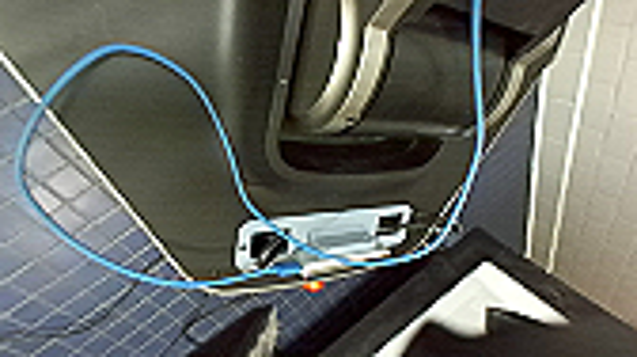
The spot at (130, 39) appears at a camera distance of 21.6 cm.
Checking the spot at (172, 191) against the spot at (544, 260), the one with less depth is the spot at (172, 191).
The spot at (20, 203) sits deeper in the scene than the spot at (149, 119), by 27.3 cm.
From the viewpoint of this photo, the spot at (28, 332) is 59.9 cm away.
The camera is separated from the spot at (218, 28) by 23.9 cm.
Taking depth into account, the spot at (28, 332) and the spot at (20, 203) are 25.7 cm apart.
